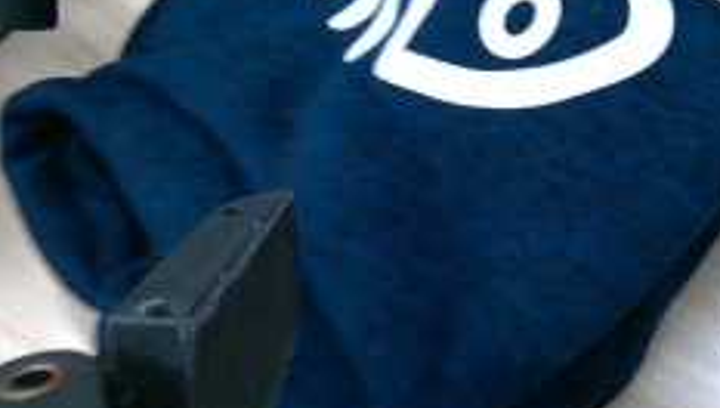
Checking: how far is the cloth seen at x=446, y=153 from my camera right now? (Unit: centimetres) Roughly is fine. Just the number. 15
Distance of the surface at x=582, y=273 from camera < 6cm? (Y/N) N
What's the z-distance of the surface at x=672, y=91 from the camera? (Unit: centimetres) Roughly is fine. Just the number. 14
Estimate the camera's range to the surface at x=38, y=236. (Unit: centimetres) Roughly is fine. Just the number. 20
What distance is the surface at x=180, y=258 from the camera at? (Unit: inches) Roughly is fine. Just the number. 3
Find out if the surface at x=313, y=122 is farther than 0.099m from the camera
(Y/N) Y
